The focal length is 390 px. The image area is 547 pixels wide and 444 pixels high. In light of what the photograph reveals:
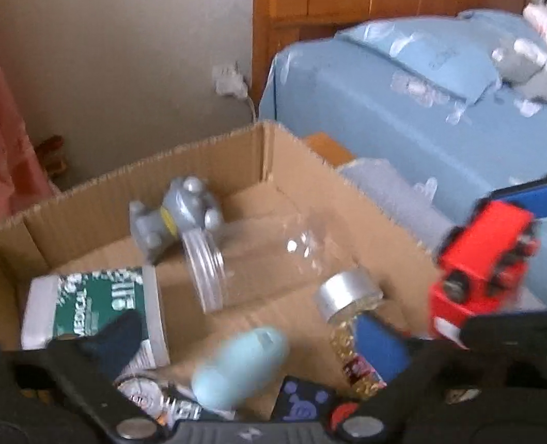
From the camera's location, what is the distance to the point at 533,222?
4.97 inches

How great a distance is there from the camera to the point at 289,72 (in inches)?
36.91

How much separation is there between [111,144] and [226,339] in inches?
39.31

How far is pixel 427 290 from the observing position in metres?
0.224

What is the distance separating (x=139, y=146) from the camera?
1.137 metres

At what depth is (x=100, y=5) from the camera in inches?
31.40

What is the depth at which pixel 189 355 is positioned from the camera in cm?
22.8

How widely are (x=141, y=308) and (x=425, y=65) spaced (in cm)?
90.7

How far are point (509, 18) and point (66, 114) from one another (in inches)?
63.20

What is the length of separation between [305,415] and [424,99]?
79.1 cm

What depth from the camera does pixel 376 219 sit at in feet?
0.808

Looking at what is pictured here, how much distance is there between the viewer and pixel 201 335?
0.787ft

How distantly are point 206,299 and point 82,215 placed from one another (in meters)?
0.116

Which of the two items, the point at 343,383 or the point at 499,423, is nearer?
the point at 499,423

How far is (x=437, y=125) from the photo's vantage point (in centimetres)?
72.1

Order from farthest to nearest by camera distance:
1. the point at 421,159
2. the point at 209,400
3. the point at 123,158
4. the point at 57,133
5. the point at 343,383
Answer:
1. the point at 123,158
2. the point at 57,133
3. the point at 421,159
4. the point at 343,383
5. the point at 209,400

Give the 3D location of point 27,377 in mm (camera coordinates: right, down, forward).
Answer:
(-60, 38, 74)

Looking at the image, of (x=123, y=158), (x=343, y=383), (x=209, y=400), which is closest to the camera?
(x=209, y=400)

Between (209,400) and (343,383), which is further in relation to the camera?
(343,383)

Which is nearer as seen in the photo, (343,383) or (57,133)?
(343,383)

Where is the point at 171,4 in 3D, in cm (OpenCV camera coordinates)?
(-27.3, -60.1, 90.9)

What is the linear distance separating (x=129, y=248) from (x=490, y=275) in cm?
25.8

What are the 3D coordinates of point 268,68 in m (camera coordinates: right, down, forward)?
(-0.011, -0.429, 1.015)
